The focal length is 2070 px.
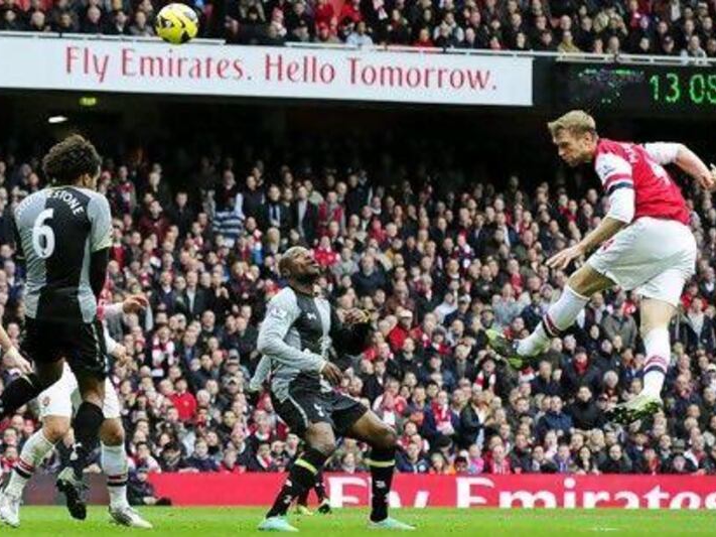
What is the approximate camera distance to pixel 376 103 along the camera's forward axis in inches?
1230

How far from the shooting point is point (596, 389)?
90.7ft

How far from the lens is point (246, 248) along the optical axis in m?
28.6

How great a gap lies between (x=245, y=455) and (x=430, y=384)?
9.70 ft

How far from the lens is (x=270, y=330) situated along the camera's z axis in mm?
15214

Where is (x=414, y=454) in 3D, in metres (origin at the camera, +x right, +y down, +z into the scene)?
(0.68, 2.25, 25.02)

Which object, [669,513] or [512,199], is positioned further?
[512,199]

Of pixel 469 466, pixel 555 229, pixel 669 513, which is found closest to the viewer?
pixel 669 513

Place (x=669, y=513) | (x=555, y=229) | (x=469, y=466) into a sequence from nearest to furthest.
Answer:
1. (x=669, y=513)
2. (x=469, y=466)
3. (x=555, y=229)

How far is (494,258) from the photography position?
30.3m

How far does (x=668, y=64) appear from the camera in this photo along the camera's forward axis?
106 ft

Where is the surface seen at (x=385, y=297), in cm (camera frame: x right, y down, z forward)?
(38, 40, 2864)

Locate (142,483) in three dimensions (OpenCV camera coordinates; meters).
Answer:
(-2.40, 2.39, 23.08)

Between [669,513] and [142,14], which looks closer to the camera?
[669,513]

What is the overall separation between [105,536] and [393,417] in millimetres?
12748

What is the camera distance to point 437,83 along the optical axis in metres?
31.3

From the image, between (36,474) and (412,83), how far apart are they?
11.2 metres

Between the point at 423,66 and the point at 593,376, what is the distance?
19.7 ft

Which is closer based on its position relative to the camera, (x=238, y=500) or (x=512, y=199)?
(x=238, y=500)

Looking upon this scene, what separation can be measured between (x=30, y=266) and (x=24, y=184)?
48.8ft

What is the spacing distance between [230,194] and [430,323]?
13.6ft

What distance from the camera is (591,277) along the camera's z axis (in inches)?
590

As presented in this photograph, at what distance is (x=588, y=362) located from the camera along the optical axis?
2806cm
